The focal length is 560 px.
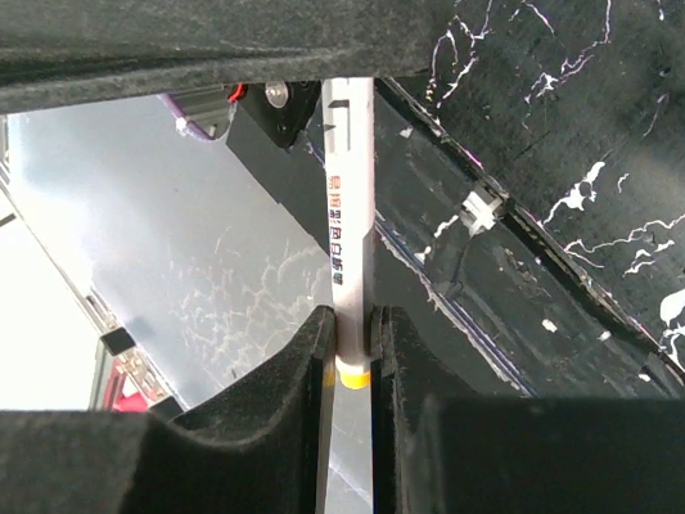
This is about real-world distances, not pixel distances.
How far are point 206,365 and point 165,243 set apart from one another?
0.13 meters

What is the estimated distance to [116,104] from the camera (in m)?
0.52

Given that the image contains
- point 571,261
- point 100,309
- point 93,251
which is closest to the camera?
point 571,261

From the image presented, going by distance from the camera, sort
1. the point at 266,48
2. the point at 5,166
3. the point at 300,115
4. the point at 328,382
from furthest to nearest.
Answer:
the point at 5,166 → the point at 300,115 → the point at 328,382 → the point at 266,48

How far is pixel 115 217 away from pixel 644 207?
531mm

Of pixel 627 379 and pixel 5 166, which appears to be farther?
pixel 5 166

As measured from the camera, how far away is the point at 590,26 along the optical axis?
0.22m

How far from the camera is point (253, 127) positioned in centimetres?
39.0

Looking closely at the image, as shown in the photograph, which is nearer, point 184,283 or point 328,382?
point 328,382

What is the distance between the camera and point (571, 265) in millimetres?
261

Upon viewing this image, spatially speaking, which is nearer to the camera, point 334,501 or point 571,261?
point 571,261

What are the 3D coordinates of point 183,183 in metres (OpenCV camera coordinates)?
(-0.135, -0.063, 0.486)

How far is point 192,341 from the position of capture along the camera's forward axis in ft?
1.94

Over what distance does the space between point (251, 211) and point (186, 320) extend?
20.0 cm

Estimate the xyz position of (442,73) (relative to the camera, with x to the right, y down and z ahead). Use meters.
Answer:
(0.050, -0.091, 0.273)

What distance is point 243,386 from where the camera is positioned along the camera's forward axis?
9.1 centimetres

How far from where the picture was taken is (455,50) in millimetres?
264

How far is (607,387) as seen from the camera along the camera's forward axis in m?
0.27

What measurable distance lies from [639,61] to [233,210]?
0.32 m

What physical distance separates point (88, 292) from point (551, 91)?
0.68 meters

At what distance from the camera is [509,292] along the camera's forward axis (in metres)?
0.30

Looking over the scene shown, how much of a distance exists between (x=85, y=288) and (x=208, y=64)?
745mm

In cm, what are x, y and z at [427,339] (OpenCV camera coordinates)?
(5.3, 5.1, 34.5)
